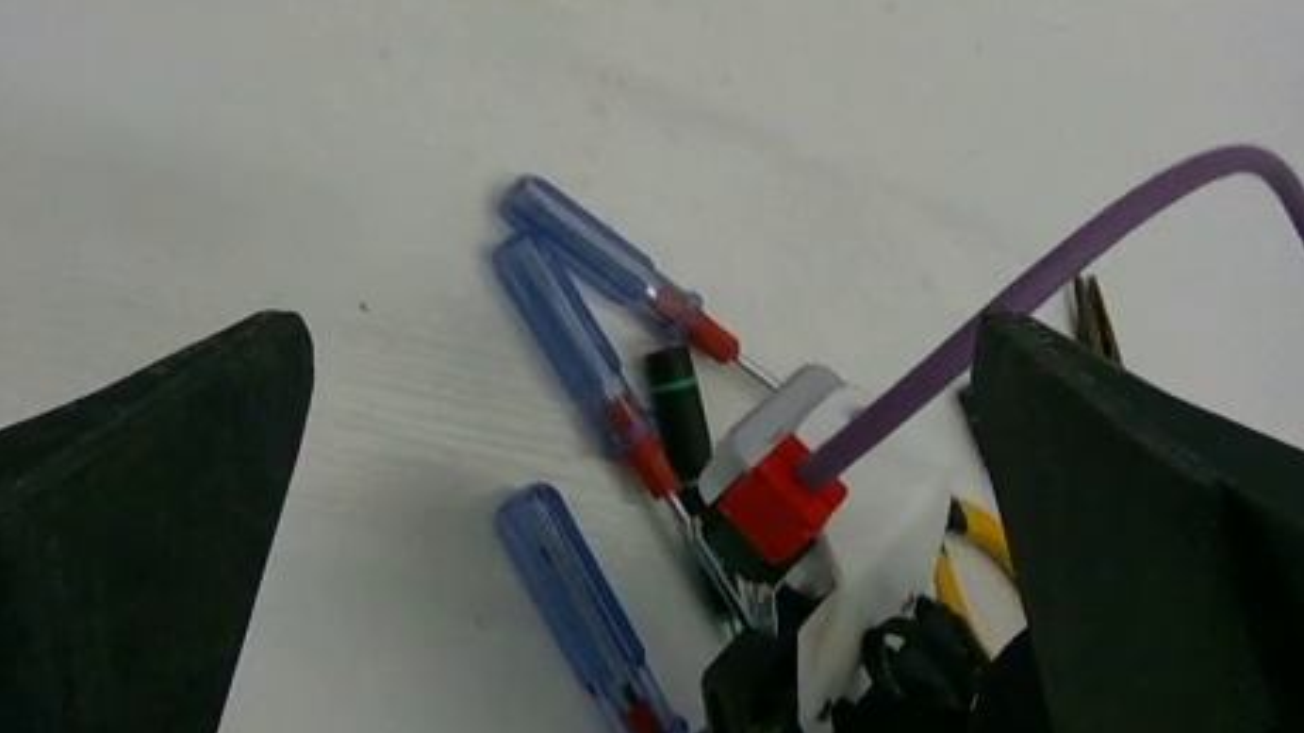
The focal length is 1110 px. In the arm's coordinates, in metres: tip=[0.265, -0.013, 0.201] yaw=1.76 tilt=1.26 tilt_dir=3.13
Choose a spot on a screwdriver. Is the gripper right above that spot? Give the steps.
Screwdriver: at (538, 208)
Going straight down, the gripper lands at: (266, 462)
Error right in the image ≈ 0.077 m
Error up in the image ≈ 0.088 m
Image right, in the arm's axes = (cos(yaw), sin(yaw)) = (cos(1.76), sin(1.76)) = (-0.188, 0.982)
Image up, in the arm's axes = (-sin(yaw), cos(yaw)) = (-0.982, -0.188)
Move = error right × image right + error up × image up = 0.077 × (-0.188, 0.982) + 0.088 × (-0.982, -0.188) = (-0.101, 0.059) m
Target = tip + move = (0.265, -0.013) + (-0.101, 0.059) = (0.164, 0.046) m
Length of the move = √((-0.101)² + 0.059²) = 0.117 m
Lined up (within 0.02 m)? 0.117 ≥ 0.02, so no
